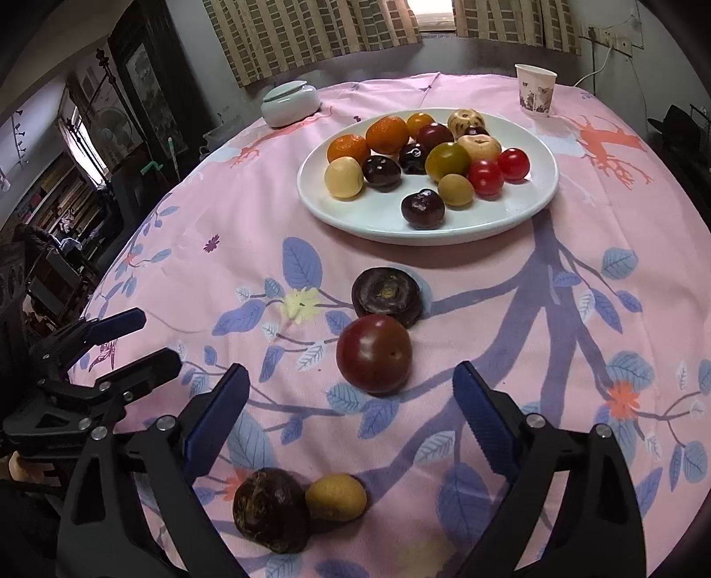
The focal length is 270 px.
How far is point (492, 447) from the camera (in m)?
0.07
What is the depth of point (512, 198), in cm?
19.7
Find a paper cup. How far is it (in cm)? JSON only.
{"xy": [537, 97], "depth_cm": 27.0}
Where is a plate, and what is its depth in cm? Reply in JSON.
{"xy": [371, 215], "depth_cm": 22.7}
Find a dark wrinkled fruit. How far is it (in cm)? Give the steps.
Location: (381, 290)
Opposite edges: (352, 286), (422, 303)
Apparent size = √((422 − 352)² + (303 − 286)²) = 72 px
Real size ≈ 4.4 cm
Depth = focal length × real size ÷ apparent size = 270 × 4.4 ÷ 72 = 16.5 cm
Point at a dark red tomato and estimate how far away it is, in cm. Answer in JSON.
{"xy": [514, 163], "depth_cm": 19.4}
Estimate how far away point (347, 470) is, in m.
0.12
